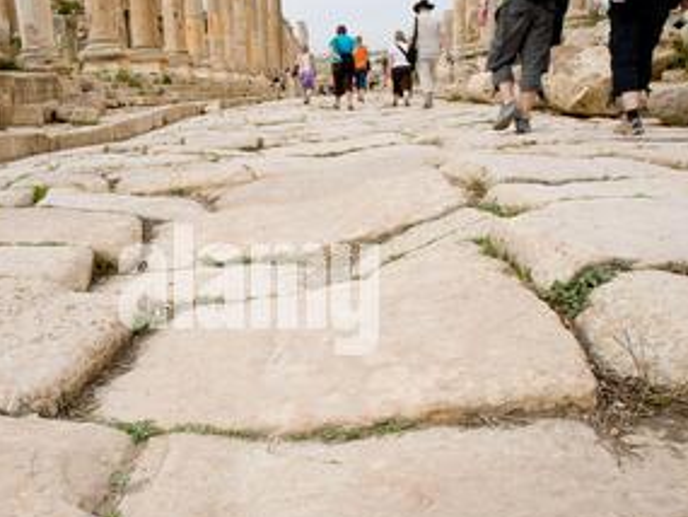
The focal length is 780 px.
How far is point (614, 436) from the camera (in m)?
1.35
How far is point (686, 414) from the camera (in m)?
1.37
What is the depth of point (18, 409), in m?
1.55
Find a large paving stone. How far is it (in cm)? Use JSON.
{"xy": [363, 373], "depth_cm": 157.6}
